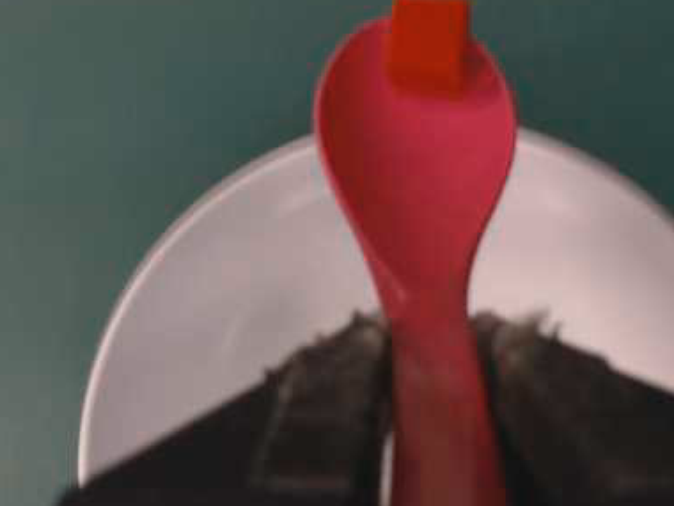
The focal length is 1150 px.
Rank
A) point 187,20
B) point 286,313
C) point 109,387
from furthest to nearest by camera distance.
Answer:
point 187,20 > point 286,313 > point 109,387

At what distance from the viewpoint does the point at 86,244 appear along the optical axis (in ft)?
1.178

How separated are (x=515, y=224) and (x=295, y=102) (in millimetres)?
101

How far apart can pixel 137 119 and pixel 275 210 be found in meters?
0.098

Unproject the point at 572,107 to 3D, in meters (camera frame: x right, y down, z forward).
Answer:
(0.072, -0.044, 0.354)

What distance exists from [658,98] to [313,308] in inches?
4.99

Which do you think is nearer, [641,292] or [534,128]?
[641,292]

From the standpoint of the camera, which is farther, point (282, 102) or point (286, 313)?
point (282, 102)

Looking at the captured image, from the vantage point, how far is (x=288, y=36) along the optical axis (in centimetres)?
37.8

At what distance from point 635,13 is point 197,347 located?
0.176m

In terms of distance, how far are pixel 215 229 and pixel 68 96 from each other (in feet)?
0.388

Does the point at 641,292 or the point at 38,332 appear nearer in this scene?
the point at 641,292

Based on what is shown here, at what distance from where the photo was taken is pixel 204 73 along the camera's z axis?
0.377m

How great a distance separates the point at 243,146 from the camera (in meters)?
0.365

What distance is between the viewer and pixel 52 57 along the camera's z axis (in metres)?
0.387

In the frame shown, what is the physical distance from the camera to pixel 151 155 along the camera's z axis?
368mm

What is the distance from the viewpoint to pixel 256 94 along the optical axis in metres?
0.371

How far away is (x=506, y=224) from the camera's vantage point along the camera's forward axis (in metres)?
0.298

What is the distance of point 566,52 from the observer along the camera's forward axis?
1.186 ft

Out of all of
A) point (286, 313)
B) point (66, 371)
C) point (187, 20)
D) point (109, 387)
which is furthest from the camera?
point (187, 20)

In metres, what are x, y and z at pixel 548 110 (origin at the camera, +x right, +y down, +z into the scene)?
(0.065, -0.043, 0.355)

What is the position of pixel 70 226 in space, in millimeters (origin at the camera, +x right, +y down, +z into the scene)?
(-83, -8, 362)
